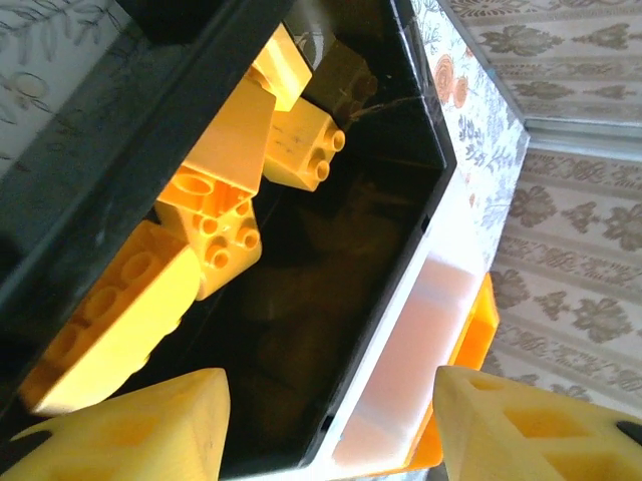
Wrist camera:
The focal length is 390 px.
The straight-line distance between the point at <337, 26> and the black rectangular plastic bin at <332, 292> is 101 mm.
Looking at the point at <337, 26> and the point at <320, 425>, the one further back is the point at <320, 425>.
From where the picture was taken, the black rectangular plastic bin at <332, 292> is about 169 mm away.
